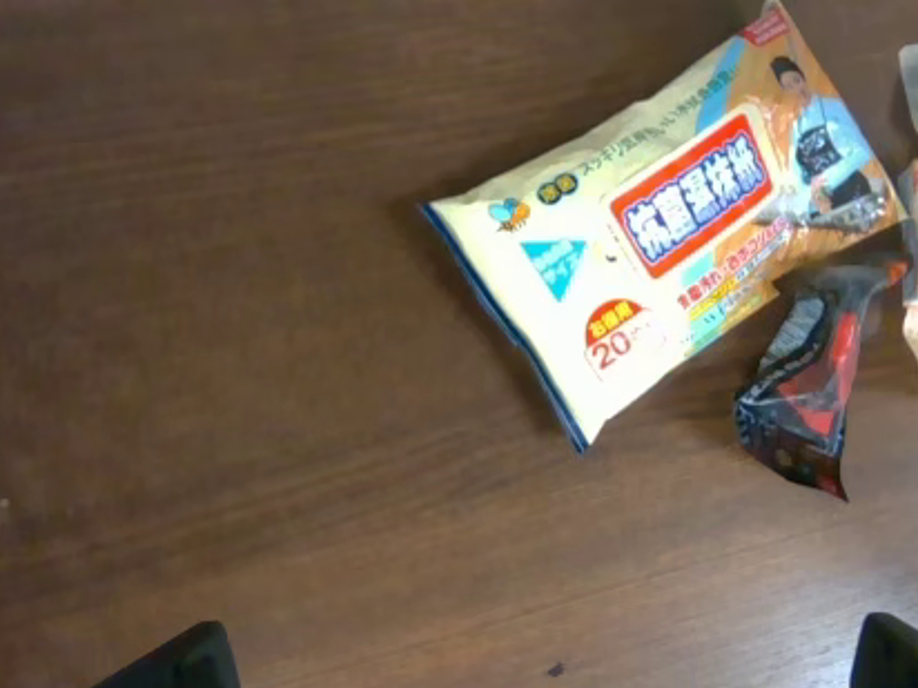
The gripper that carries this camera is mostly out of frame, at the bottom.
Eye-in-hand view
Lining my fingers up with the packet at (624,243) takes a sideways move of 0.04 metres to the right.
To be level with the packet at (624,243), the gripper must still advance 0.26 metres.
